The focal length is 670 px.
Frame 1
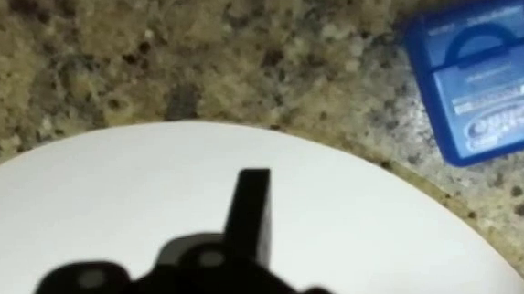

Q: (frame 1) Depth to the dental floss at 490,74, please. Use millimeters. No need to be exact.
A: 191 mm from the camera.
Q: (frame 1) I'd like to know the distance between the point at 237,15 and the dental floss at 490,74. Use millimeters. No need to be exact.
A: Around 81 mm, point to point.
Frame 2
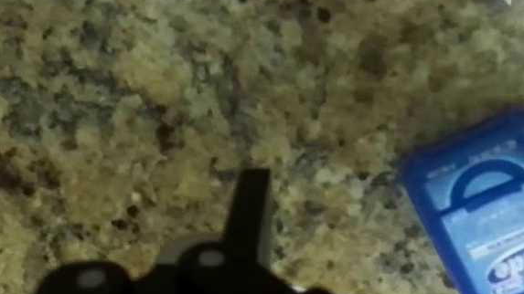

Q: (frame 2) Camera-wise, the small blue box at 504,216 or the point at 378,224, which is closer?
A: The small blue box at 504,216, by the look of it.
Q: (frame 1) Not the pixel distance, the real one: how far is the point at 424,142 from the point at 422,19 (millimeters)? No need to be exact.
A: Just about 47 mm.
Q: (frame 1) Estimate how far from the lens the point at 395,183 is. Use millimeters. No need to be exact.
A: It's roughly 229 mm from the lens.
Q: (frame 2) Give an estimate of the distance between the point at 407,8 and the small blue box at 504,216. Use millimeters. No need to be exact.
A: About 61 mm apart.
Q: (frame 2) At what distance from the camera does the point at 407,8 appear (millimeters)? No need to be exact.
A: 175 mm, roughly.
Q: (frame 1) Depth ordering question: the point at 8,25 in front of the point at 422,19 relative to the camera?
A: no
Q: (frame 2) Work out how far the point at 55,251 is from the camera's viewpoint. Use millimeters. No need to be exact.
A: About 223 mm from the camera.
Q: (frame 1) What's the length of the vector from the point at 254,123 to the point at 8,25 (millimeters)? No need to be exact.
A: Roughly 86 mm.
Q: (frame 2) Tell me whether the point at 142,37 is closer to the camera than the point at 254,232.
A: no
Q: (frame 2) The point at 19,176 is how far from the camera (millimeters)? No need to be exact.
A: I'd estimate 218 mm.
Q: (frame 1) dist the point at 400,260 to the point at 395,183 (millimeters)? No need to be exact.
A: Estimated: 166 mm.
